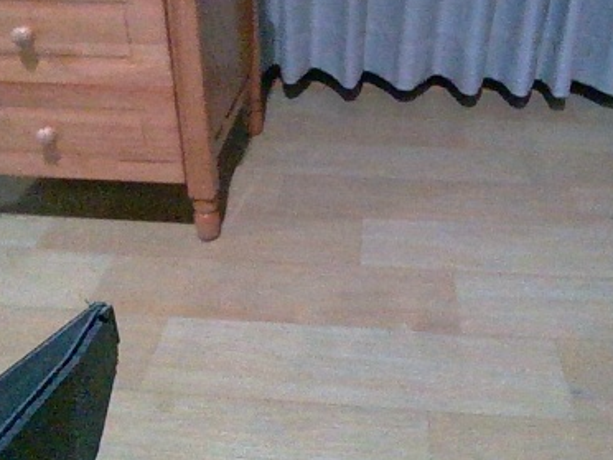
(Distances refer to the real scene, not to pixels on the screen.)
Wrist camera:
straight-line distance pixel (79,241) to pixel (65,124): 21.6 cm
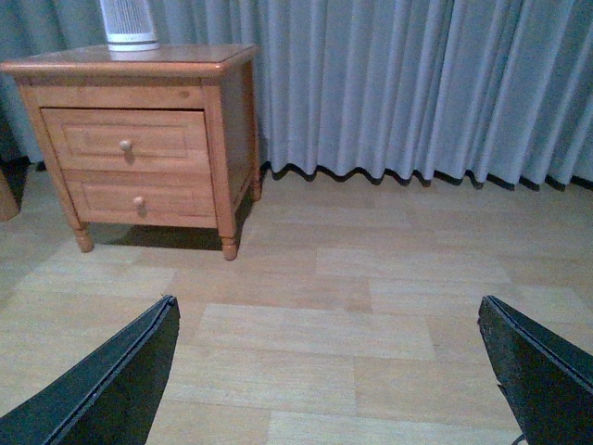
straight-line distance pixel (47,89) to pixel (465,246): 113.1 cm
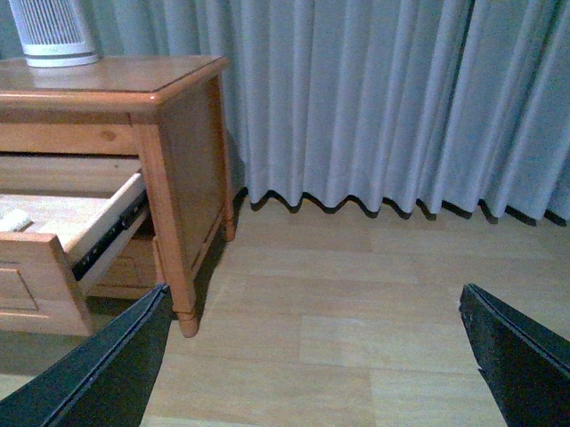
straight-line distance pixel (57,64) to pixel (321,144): 68.3 cm
